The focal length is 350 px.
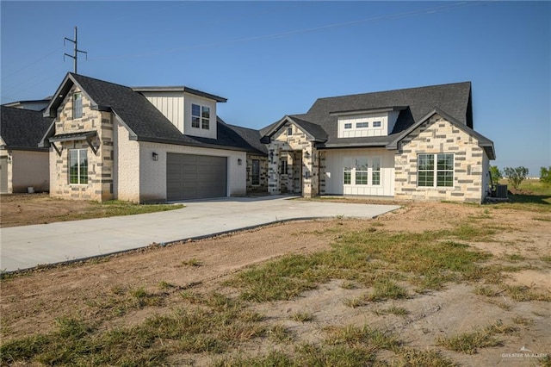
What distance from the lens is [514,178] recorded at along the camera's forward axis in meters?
32.5

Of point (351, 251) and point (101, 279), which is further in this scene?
point (351, 251)

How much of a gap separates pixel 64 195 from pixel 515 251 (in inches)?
793

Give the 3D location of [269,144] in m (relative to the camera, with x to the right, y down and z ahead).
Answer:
(-0.38, -2.66, 23.69)

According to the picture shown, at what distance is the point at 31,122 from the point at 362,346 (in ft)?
96.0

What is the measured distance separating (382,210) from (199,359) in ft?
41.3

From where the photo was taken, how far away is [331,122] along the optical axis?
2462 cm

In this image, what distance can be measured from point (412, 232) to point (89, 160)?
15.6 m

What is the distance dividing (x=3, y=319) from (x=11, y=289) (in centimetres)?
116

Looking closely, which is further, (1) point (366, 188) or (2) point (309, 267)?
(1) point (366, 188)

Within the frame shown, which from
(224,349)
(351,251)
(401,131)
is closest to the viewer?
(224,349)

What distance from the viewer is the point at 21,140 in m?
23.0

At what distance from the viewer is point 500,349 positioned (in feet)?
10.8

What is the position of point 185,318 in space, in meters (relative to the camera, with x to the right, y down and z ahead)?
(-0.98, 1.47, 3.81)

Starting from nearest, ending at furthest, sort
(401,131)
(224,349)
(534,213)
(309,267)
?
(224,349) → (309,267) → (534,213) → (401,131)

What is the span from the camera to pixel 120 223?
34.2 ft

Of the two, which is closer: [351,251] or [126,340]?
[126,340]

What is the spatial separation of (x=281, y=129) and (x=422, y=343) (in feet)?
66.9

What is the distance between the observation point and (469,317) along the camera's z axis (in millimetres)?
4020

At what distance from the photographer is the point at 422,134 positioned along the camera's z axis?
60.0 ft

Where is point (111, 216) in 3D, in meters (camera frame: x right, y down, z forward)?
(-5.63, 1.14, 11.99)

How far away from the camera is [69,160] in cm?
1881

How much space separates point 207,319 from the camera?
12.5 ft
